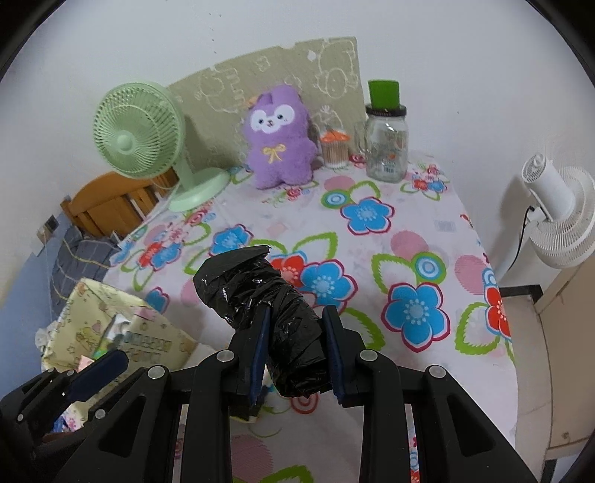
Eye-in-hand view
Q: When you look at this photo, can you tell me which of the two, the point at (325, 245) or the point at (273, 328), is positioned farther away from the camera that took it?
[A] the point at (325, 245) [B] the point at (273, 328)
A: [A]
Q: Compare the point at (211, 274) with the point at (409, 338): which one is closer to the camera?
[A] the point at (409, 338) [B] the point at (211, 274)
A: [B]
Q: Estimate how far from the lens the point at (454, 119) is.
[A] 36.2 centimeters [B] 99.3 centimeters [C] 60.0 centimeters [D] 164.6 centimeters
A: [A]
